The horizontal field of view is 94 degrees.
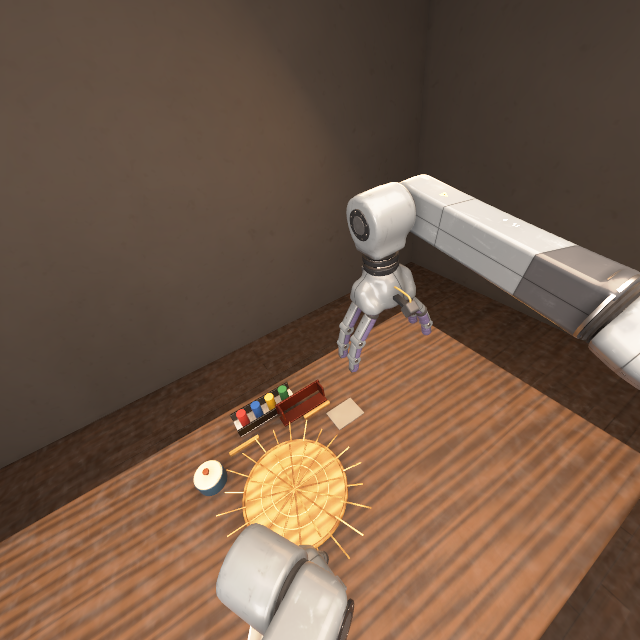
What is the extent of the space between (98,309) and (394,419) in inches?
74.96

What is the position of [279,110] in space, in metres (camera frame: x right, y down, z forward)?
(-0.259, -1.338, 1.908)

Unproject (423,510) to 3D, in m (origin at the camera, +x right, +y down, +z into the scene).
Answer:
(0.309, 0.568, 0.891)

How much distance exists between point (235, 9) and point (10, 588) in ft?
8.38

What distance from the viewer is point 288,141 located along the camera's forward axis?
6.660 feet

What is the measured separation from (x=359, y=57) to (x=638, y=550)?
3083 mm

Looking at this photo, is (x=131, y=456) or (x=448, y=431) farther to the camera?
(x=131, y=456)

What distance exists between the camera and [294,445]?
1086 millimetres

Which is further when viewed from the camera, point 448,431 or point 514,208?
point 514,208

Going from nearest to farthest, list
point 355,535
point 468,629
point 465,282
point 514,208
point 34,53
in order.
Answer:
point 468,629
point 355,535
point 34,53
point 514,208
point 465,282

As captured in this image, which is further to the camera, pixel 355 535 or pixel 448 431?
pixel 448 431

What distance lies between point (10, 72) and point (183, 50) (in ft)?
2.45

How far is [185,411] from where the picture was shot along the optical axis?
220.1 cm

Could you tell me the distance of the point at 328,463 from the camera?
3.339ft

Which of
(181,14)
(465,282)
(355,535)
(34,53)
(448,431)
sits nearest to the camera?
(355,535)

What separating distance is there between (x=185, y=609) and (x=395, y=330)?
1244 millimetres

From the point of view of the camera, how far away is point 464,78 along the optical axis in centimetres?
211.8

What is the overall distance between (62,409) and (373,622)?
2.35m

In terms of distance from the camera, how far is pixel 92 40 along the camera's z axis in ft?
4.44

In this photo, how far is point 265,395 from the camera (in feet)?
3.90

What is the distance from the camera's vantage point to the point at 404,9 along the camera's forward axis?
202.6 centimetres

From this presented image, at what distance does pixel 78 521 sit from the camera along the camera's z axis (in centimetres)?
99.6

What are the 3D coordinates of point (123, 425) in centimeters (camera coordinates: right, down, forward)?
(-143.3, 76.9, 217.8)
